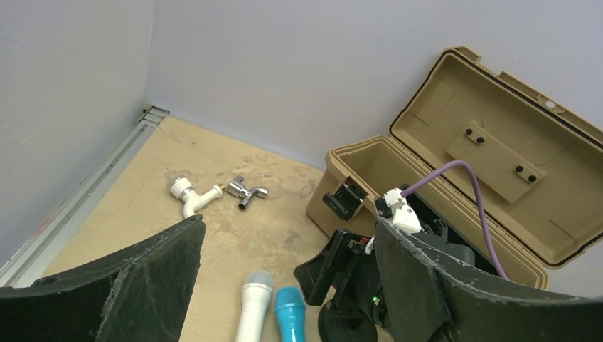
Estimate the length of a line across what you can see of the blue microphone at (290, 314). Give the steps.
True size: about 4.4 cm
Edge pixels: (275, 314), (304, 314)
Apparent size = 304 - 275 = 29 px
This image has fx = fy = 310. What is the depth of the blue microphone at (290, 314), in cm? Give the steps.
Distance = focal length * true size / apparent size = 310 * 4.4 / 29 = 47.0 cm
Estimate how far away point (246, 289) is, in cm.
46.6
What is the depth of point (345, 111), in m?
0.758
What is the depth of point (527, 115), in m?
0.583
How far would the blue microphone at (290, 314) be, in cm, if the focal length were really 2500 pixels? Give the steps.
Distance = focal length * true size / apparent size = 2500 * 4.4 / 29 = 379.3 cm
